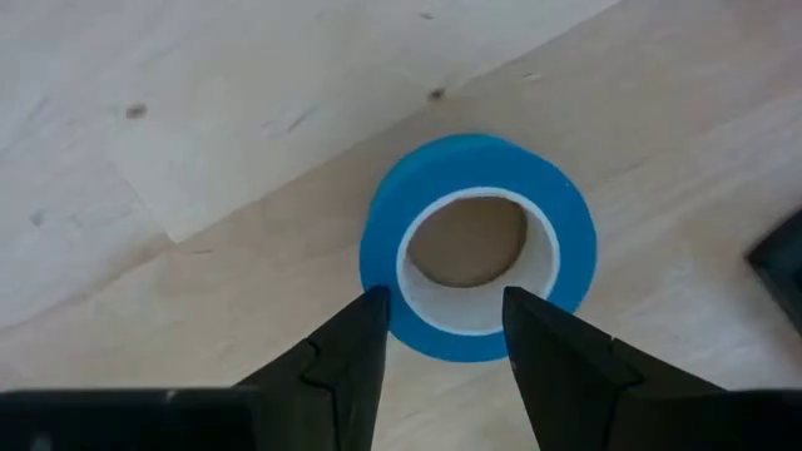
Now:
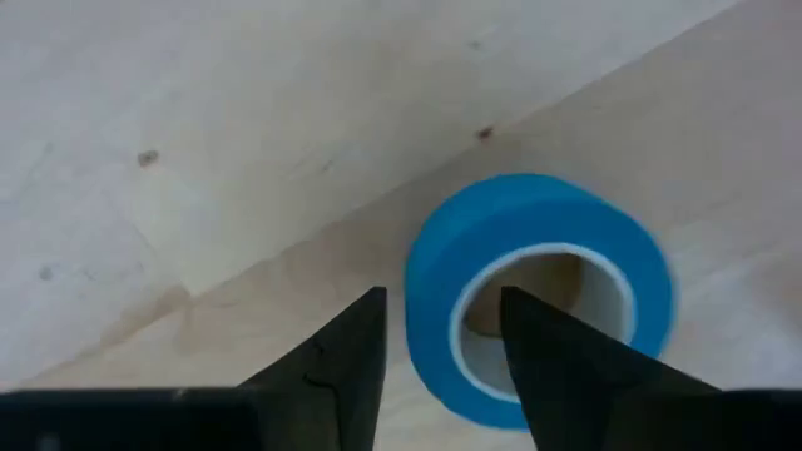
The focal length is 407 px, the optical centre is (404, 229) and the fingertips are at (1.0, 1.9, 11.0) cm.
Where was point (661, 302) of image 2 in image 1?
[585, 250]
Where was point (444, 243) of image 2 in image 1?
[394, 187]
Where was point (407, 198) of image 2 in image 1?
[370, 152]
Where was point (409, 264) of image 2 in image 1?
[367, 211]
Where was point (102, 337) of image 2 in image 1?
[88, 282]
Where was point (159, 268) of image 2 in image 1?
[144, 216]
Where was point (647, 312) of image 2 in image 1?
[570, 257]
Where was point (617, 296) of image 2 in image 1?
[544, 239]
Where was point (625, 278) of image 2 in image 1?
[549, 222]
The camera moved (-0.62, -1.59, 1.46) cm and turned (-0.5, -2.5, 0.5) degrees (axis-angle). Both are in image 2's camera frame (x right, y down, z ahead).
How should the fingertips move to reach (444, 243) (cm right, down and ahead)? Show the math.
In image 1: (394, 187)
Lens distortion: small
Corrected for the turn = (394, 187) rotated by (0.5, 2.5, -0.5) degrees = (411, 183)
Shift in y = 183 - 243 = -60 px
Pixels from centre = 183 - 229 = -46 px
Depth = (focal length · move down - pixels from centre · move ahead) / shift = (407 · (-1.59) - (-46) · 1.46) / (-60) = (-647.13 - (-67.16)) / (-60) = -579.97 / (-60) = 9.7 cm
Right of the camera = (x - centre x) · depth / focal length = (444 - 404) · 9.7 / 407 = 1.0 cm
Down from the camera = (y - centre y) · depth / focal length = (243 - 229) · 9.7 / 407 = 0.3 cm
From the fingertips = (right, down, depth) - fingertips = (1.0, 0.3, 9.7) - (1.0, 1.9, 11.0) = (0.0, -1.6, -1.3) cm
Between the fingers? no
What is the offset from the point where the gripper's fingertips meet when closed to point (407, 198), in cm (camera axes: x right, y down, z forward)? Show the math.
In image 1: (370, 152)
Lens distortion: small
Corrected for the turn = (370, 152) rotated by (0.5, 2.5, -0.5) degrees = (387, 149)
Shift in y = 149 - 198 = -49 px
Pixels from centre = 149 - 229 = -80 px
Depth = (focal length · move down - pixels from centre · move ahead) / shift = (407 · (-1.59) - (-80) · 1.46) / (-49) = (-647.13 - (-116.8)) / (-49) = -530.33 / (-49) = 10.8 cm
Right of the camera = (x - centre x) · depth / focal length = (407 - 404) · 10.8 / 407 = 0.1 cm
Down from the camera = (y - centre y) · depth / focal length = (198 - 229) · 10.8 / 407 = -0.8 cm
From the fingertips = (right, down, depth) - fingertips = (0.1, -0.8, 10.8) - (1.0, 1.9, 11.0) = (-0.9, -2.7, -0.2) cm
Between the fingers? no
